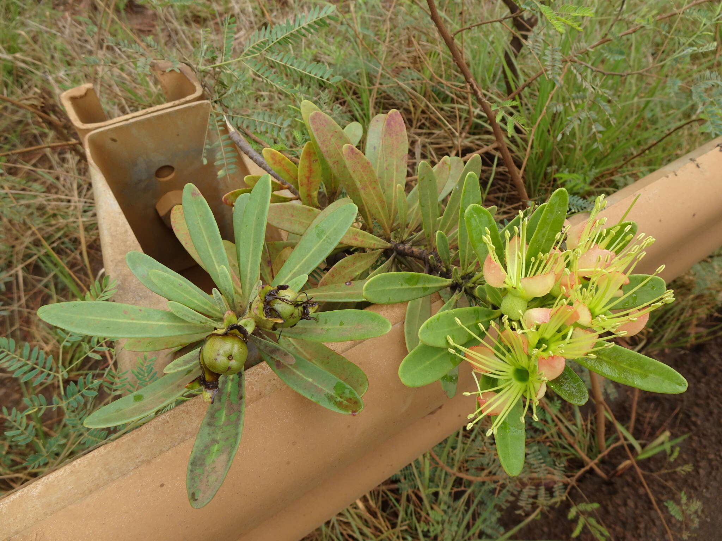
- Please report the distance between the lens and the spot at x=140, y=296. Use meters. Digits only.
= 0.404
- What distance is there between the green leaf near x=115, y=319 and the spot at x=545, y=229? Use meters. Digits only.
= 0.214
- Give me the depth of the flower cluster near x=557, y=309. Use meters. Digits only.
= 0.274
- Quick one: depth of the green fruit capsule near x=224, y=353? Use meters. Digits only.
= 0.272
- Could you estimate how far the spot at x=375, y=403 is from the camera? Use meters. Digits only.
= 0.339
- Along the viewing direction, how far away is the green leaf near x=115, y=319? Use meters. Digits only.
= 0.290
